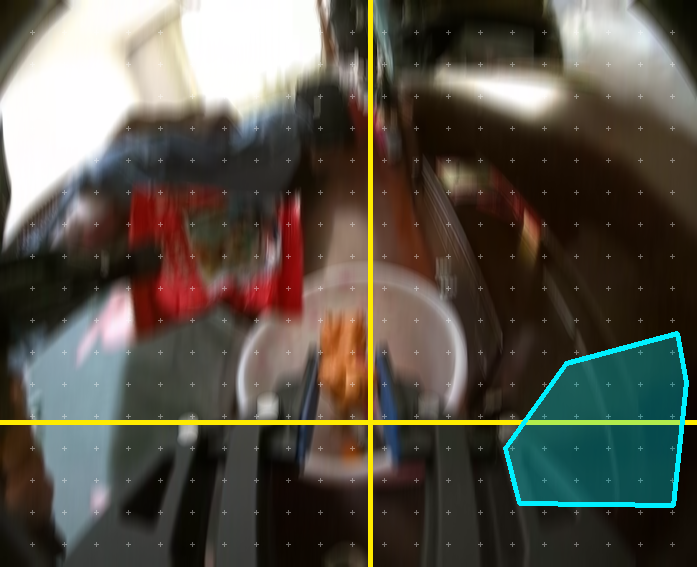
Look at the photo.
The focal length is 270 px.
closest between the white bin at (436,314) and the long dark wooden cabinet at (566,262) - The long dark wooden cabinet
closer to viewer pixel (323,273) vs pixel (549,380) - Pixel (549,380)
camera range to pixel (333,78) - 195.7 centimetres
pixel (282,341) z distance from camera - 30.6 centimetres
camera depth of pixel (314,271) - 105.9 centimetres
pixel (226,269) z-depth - 14.6 centimetres
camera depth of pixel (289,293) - 14.6 centimetres
